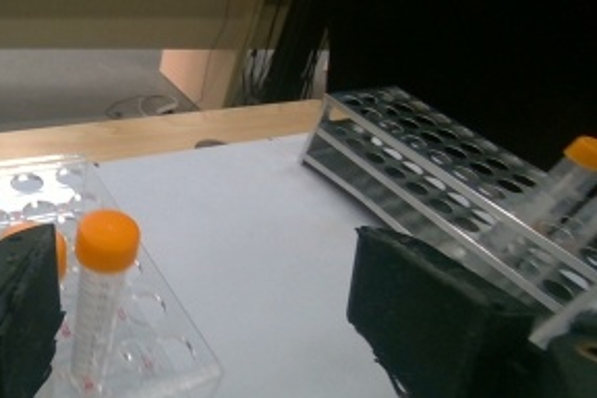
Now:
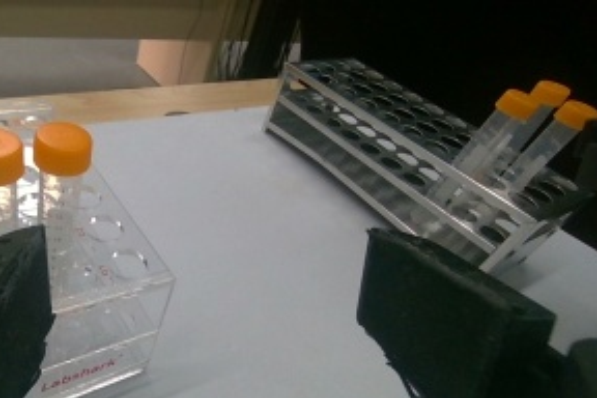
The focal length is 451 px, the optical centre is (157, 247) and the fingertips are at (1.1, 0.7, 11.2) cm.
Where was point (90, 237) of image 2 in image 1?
[131, 320]
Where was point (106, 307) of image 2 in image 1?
out of view
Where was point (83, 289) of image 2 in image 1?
[127, 386]
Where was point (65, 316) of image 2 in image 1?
out of view
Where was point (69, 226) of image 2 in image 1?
[110, 310]
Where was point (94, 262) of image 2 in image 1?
[136, 349]
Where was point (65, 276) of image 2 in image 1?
[106, 365]
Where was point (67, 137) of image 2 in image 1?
[113, 232]
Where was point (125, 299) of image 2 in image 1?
[171, 397]
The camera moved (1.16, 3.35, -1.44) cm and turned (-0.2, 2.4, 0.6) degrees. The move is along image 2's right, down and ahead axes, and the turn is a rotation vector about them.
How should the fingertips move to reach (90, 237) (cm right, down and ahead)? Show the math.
In image 1: (131, 320)
Lens distortion: small
Corrected for the turn = (131, 320) rotated by (0.2, -2.4, -0.6) degrees = (113, 319)
Shift in y = 319 - 237 = 82 px
Pixels from centre = 319 - 247 = 72 px
Depth = (focal length × move down - pixels from centre × move ahead) / shift = (451 × 3.35 - 72 × (-1.44)) / 82 = (1510.85 - (-103.68)) / 82 = 1614.53 / 82 = 19.7 cm
Right of the camera = (x - centre x) × depth / focal length = (90 - 157) × 19.7 / 451 = -2.9 cm
Down from the camera = (y - centre y) × depth / focal length = (237 - 247) × 19.7 / 451 = -0.4 cm
From the fingertips = (right, down, depth) - fingertips = (-2.9, -0.4, 19.7) - (1.1, 0.7, 11.2) = (-4.0, -1.1, 8.5) cm
Would the fingertips close on that exact spot? no
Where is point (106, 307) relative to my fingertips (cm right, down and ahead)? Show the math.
In image 1: out of view, so can't triangulate
Estimated depth ≈ 18.3 cm
Right of the camera = (x - centre x) × depth / focal length = (106 - 157) × 18.3 / 451 = -2.1 cm
Down from the camera = (y - centre y) × depth / focal length = (307 - 247) × 18.3 / 451 = 2.4 cm
From the fingertips = (right, down, depth) - fingertips = (-2.1, 2.4, 18.3) - (1.1, 0.7, 11.2) = (-3.2, 1.7, 7.1) cm
Would the fingertips close on that exact spot? no
